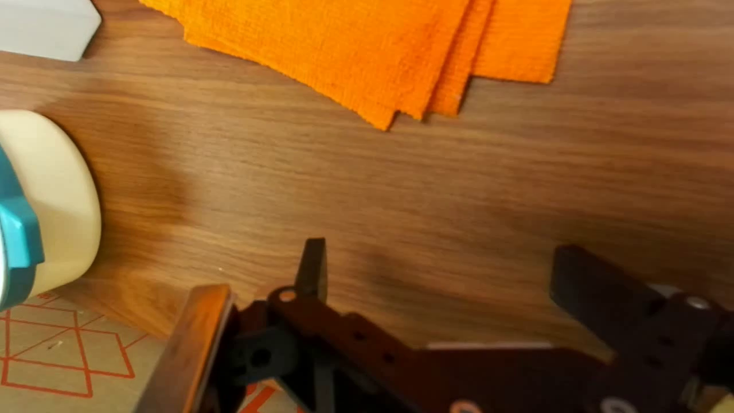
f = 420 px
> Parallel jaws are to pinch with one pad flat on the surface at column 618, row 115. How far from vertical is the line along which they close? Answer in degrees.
0
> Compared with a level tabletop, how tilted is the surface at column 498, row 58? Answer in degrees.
6
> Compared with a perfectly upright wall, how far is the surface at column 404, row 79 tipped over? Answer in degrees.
82
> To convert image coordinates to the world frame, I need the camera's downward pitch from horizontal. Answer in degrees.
60
